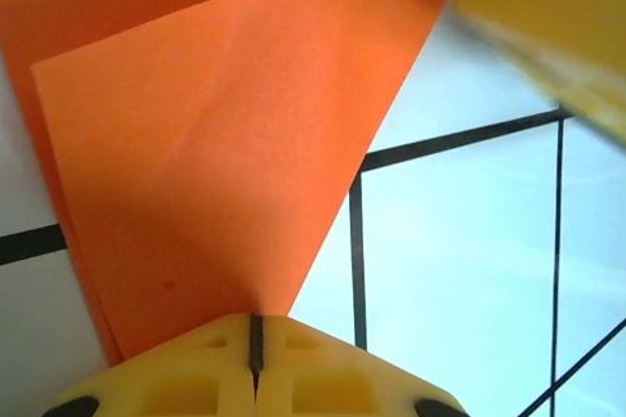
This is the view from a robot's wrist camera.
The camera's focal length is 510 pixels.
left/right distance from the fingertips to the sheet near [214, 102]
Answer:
left: 0.7 cm
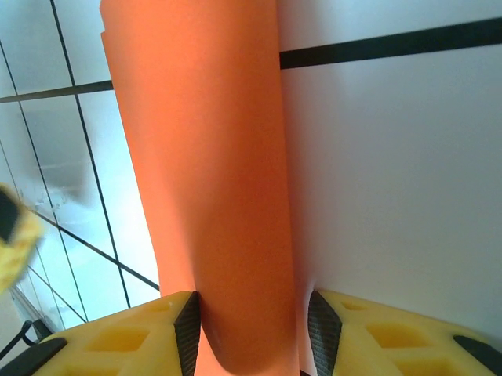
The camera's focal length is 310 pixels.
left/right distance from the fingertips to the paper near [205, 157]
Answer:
left: 1.3 cm
